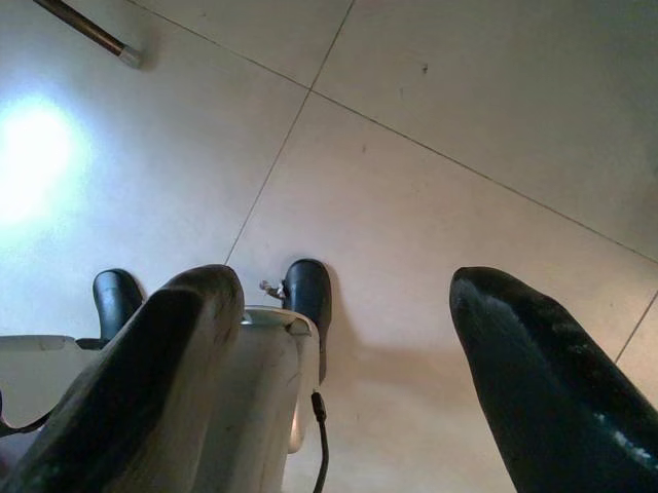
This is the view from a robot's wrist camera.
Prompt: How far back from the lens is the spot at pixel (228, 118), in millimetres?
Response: I'd estimate 634 millimetres.

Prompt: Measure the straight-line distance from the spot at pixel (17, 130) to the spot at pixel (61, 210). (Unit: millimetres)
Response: About 137 millimetres.

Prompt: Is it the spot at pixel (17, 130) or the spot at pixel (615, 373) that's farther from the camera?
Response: The spot at pixel (17, 130) sits farther back.

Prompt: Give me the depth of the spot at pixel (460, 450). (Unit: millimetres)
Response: About 628 millimetres from the camera.

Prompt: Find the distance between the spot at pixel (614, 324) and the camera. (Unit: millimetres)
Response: The camera is 616 millimetres from the spot at pixel (614, 324).

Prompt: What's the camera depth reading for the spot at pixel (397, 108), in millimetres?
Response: 618 millimetres.

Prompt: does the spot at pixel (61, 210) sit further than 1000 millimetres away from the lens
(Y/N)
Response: N

